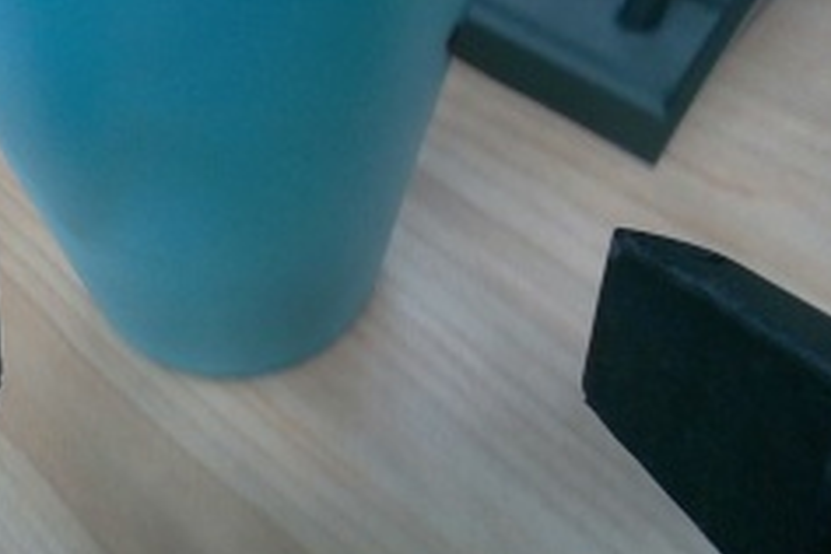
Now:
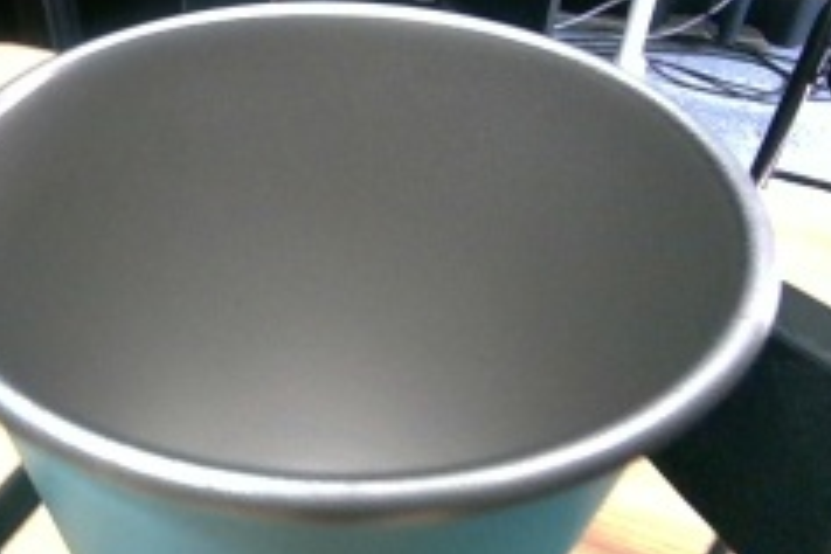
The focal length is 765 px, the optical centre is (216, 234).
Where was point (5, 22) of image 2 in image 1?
out of view
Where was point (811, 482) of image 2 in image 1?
on the gripper
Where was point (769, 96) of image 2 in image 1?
out of view
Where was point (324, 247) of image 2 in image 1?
out of view
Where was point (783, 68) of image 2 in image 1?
out of view
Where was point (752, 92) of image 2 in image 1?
out of view
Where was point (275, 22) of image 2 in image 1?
out of view
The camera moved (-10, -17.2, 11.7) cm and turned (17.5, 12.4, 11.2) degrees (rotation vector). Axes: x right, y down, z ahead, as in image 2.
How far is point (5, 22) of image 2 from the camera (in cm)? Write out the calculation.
In image 1: out of view, so can't triangulate
Estimated depth ≈ 145.2 cm
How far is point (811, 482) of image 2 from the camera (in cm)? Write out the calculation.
In image 1: it moves with the camera, so can't triangulate
Estimated depth ≈ 6.5 cm
